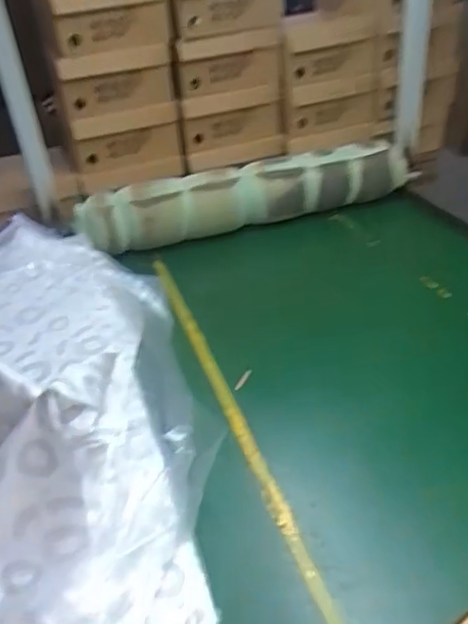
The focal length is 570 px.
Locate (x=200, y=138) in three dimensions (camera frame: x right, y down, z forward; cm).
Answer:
(-7.9, -40.8, 138.7)

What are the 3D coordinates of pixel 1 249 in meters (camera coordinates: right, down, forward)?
(-0.410, -0.109, 1.015)

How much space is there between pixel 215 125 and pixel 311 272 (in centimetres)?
43.3

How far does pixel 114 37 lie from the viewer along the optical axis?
1326mm

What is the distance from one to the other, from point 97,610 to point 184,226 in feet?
3.226

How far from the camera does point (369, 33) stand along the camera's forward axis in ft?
4.872

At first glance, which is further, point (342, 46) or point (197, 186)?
point (342, 46)

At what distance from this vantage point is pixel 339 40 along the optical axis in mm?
1439

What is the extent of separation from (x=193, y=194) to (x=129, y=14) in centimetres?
40.5

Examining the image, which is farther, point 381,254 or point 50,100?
point 50,100

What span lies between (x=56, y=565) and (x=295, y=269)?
0.937m

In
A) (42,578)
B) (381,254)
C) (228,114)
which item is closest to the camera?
(42,578)

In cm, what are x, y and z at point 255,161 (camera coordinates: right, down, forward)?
(5.1, -34.9, 136.9)

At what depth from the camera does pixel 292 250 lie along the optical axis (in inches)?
51.80

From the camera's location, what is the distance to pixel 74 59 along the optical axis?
1.313m

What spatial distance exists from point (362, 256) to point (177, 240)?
42.3cm

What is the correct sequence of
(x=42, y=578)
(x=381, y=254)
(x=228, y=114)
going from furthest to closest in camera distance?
1. (x=228, y=114)
2. (x=381, y=254)
3. (x=42, y=578)

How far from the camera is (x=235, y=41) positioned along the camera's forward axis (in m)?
1.370

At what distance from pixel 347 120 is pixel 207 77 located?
0.380 m

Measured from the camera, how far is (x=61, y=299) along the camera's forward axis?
89.6 cm

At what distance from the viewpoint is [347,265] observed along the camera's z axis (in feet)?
4.197

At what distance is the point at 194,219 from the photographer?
4.368 feet
